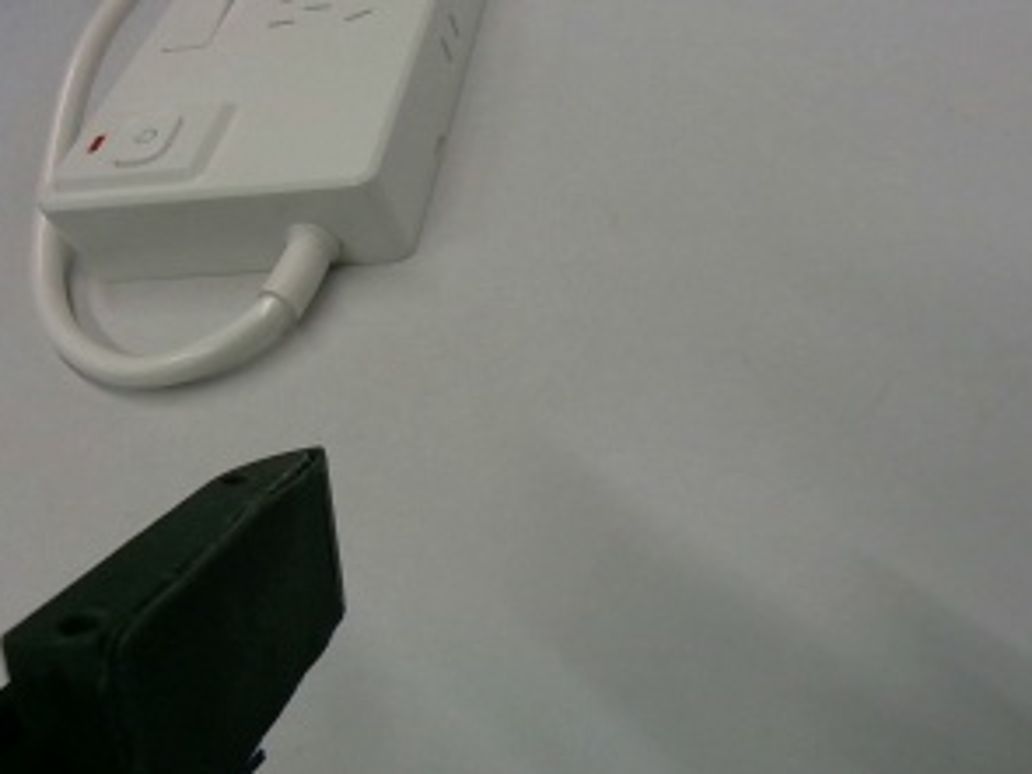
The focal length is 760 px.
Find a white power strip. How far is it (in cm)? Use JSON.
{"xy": [264, 131], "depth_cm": 18.2}
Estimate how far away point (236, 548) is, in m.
0.070
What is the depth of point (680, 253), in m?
0.177
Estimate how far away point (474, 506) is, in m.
0.147
